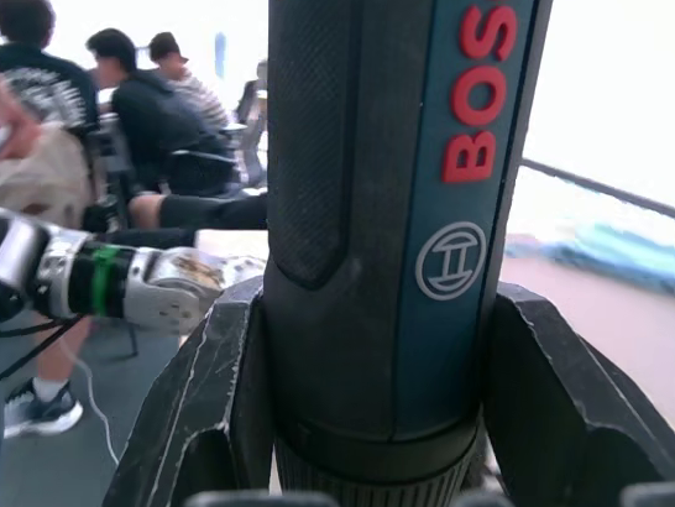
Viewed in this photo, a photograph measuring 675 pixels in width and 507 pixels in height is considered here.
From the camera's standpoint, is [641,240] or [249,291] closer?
[249,291]

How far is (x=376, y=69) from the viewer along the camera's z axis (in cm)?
5.5

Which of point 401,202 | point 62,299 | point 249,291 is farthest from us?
point 62,299

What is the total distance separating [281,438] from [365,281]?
1.49 inches

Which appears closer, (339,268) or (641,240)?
(339,268)

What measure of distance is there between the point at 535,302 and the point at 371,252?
3.0 centimetres

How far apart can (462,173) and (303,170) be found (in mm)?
20

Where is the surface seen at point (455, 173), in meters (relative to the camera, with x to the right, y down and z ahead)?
(0.015, -0.010, 0.060)

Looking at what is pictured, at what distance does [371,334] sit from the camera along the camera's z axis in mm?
67

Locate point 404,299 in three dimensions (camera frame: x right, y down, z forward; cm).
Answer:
(0.9, 0.6, 6.4)

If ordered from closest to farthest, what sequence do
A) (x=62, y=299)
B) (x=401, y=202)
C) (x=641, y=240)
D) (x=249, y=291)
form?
(x=401, y=202) < (x=249, y=291) < (x=62, y=299) < (x=641, y=240)

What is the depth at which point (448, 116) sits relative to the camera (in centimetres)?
5.7

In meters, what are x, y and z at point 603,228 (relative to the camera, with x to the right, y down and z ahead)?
(0.468, -0.044, 0.843)

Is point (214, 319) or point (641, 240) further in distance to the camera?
point (641, 240)

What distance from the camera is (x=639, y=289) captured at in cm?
65.0

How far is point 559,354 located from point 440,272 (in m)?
0.02

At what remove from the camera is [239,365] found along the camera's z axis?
64 millimetres

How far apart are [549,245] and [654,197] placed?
1.345 feet

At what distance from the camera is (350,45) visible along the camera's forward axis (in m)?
0.06

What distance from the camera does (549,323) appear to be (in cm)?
7.0

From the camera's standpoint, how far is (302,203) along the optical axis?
64mm

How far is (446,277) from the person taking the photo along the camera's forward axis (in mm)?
65
